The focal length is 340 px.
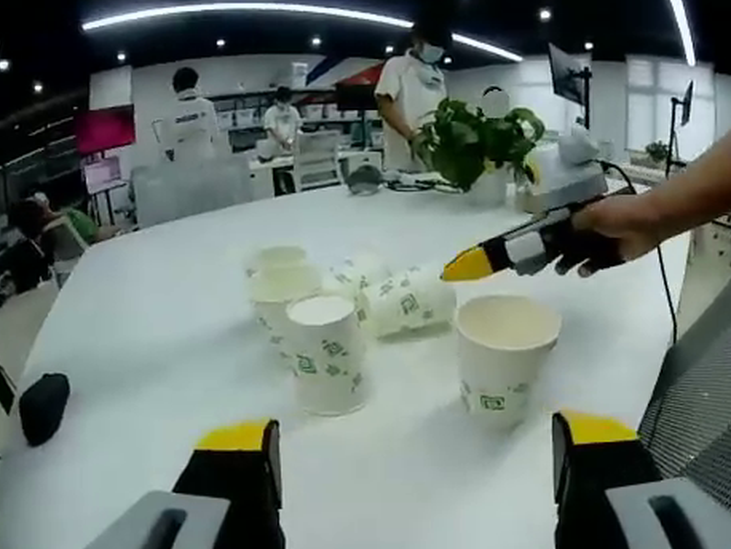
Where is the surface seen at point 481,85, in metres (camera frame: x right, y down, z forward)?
(2.109, -3.626, 5.432)

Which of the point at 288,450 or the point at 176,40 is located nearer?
the point at 288,450

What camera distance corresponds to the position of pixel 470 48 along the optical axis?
4.85 metres

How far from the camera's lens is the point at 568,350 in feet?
0.97

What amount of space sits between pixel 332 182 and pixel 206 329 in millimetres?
2993

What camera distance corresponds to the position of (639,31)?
263.8 cm

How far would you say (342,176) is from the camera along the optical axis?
326.1 centimetres

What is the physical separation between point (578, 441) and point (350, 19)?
5.70 meters

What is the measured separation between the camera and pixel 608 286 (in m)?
0.41

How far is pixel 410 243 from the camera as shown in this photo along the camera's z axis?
2.068ft

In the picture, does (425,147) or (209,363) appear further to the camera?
(425,147)

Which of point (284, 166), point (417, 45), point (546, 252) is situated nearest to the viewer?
point (546, 252)

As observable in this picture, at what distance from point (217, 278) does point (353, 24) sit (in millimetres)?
5486

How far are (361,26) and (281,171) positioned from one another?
3330 millimetres

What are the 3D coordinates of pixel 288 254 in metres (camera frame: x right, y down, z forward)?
(-0.088, -0.022, 0.377)

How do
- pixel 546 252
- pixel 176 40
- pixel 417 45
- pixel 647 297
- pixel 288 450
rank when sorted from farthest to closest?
pixel 176 40
pixel 417 45
pixel 647 297
pixel 546 252
pixel 288 450

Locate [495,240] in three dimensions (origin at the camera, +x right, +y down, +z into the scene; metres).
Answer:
(0.120, -0.032, 0.296)

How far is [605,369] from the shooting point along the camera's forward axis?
258 millimetres

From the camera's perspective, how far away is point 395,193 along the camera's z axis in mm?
1097

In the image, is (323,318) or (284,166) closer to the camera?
(323,318)

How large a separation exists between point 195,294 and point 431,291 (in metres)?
0.37

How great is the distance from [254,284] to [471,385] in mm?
205

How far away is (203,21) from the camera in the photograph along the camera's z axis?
3.20m
